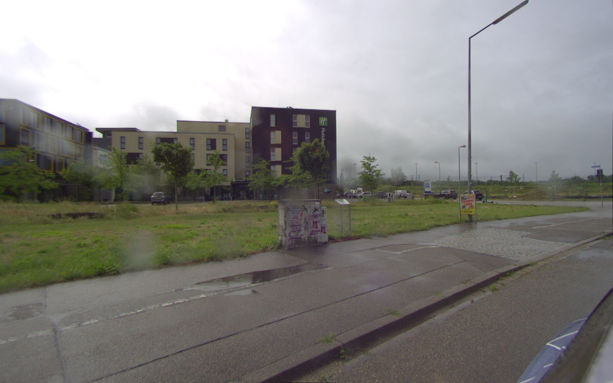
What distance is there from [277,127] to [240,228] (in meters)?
46.5

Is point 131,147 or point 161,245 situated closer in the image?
point 161,245

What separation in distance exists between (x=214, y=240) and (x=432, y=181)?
1690 inches

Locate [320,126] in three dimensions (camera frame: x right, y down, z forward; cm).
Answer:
(330, -1089, 5853)

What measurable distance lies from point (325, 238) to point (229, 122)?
6355 centimetres

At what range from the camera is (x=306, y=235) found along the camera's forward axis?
776cm

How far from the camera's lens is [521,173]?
72.2 meters

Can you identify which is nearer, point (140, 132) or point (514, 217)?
point (514, 217)

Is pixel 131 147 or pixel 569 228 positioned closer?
pixel 569 228

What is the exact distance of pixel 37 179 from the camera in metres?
33.3

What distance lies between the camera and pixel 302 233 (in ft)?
25.2

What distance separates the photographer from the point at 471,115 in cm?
1459

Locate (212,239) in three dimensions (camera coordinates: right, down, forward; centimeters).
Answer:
(-248, 137, 878)

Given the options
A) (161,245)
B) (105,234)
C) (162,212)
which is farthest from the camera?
(162,212)

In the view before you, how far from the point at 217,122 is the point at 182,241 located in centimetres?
6231

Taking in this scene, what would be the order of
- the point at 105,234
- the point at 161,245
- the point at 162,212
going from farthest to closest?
the point at 162,212 → the point at 105,234 → the point at 161,245

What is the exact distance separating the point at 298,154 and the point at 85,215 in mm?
15676

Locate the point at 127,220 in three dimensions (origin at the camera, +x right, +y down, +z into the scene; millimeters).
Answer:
(-9248, 1654, 16746)

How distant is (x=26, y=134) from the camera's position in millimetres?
52392

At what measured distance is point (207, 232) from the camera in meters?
10.8

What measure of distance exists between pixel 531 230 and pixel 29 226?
2048cm

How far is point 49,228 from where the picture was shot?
12931 mm

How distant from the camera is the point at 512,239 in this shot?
31.5 feet
